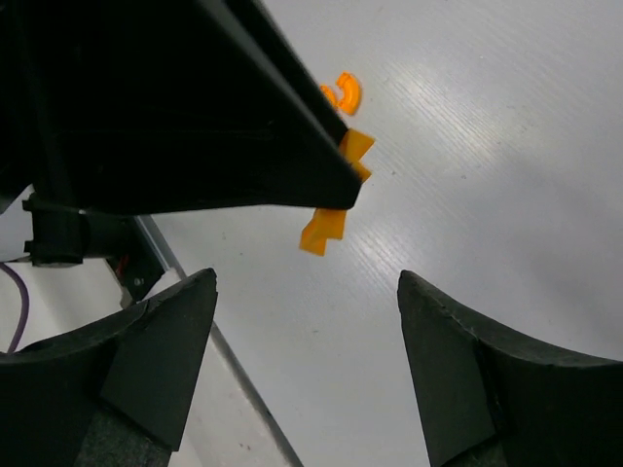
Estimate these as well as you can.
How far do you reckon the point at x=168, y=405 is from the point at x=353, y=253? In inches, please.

Around 11.2 in, point to point.

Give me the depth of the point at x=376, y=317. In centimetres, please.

I'd estimate 36.4 cm.

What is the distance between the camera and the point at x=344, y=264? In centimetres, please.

Its depth is about 38.3 cm.

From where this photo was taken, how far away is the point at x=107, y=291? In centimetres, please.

It's 59.6 cm away.

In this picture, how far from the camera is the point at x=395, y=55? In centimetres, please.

Maybe 36.2 cm.

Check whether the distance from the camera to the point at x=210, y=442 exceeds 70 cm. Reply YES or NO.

NO

